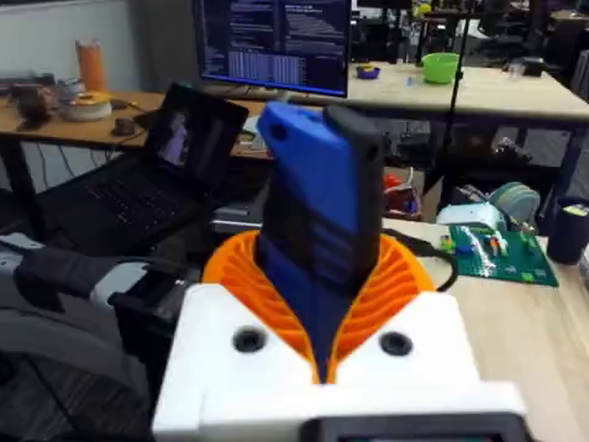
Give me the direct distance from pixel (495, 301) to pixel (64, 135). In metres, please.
1.565
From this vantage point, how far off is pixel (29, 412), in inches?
60.9
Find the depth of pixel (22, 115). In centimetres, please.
186.9
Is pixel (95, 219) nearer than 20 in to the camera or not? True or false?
false
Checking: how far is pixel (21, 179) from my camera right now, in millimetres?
2447
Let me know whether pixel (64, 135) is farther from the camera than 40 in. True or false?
true
